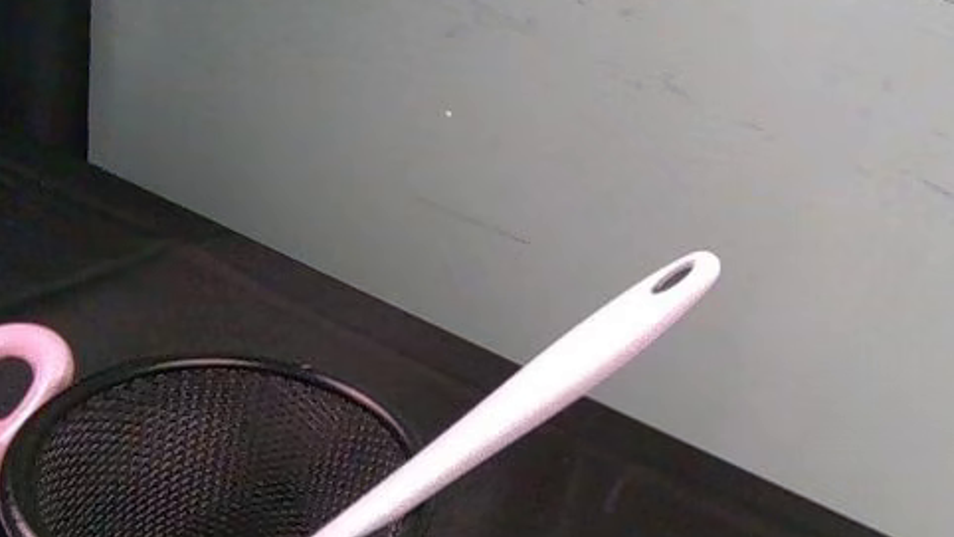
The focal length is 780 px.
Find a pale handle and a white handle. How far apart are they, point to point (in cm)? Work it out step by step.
Pale handle: pixel (14, 341), depth ~ 23.6 cm
White handle: pixel (648, 308), depth ~ 16.1 cm
Gap across the image ~ 18.5 cm
Depth gap = 23.6 - 16.1 = 7.5 cm
Total distance = sqrt(gap across the image**2 + depth gap**2) = sqrt(18.5**2 + 7.5**2) = 20.0 cm
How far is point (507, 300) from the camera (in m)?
0.78
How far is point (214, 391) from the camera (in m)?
0.21
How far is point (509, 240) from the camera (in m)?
0.76
